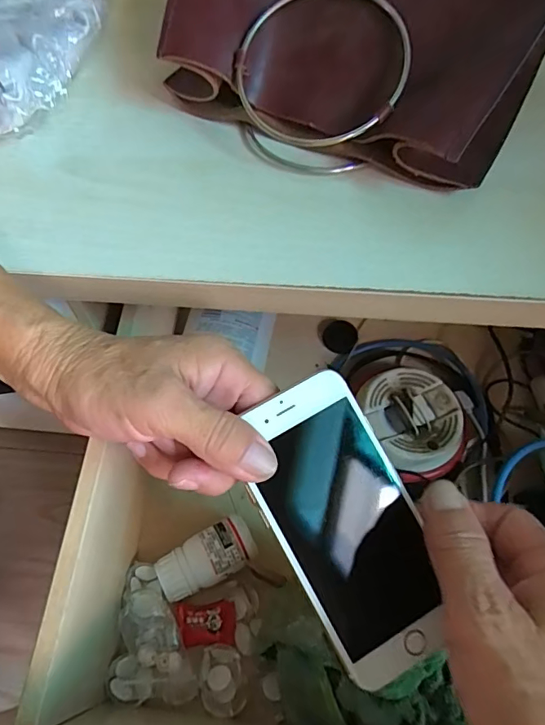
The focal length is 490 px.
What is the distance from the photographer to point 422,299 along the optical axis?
0.855 ft

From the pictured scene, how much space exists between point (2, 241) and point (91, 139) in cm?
9.4

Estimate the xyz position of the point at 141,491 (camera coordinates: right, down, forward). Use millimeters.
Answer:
(-108, 105, 388)

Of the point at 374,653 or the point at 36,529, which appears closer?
the point at 374,653

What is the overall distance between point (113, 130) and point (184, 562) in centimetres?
30.7

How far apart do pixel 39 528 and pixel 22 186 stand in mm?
374

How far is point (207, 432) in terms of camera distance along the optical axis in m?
0.204

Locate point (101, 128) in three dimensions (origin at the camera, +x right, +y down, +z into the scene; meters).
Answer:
(-0.116, -0.157, 0.312)

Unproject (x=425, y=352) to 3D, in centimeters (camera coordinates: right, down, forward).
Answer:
(14.4, -1.0, 48.4)

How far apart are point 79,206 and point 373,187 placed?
6.91 inches

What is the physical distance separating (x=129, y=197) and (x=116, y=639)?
30.5 cm

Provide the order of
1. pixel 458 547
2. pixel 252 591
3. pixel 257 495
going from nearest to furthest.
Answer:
1. pixel 458 547
2. pixel 257 495
3. pixel 252 591

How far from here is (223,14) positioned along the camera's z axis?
278 millimetres

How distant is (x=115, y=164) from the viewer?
11.69 inches

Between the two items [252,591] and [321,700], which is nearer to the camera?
[321,700]

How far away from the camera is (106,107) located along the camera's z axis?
0.325 m

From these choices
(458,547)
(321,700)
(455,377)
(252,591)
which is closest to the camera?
(458,547)

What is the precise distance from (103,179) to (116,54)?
0.450ft

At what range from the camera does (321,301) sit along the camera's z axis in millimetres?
266

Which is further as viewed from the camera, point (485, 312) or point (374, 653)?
point (485, 312)

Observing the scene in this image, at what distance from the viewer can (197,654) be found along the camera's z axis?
1.178 ft

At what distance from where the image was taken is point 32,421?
1.665 ft

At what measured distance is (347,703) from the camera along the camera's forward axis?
29.5 cm
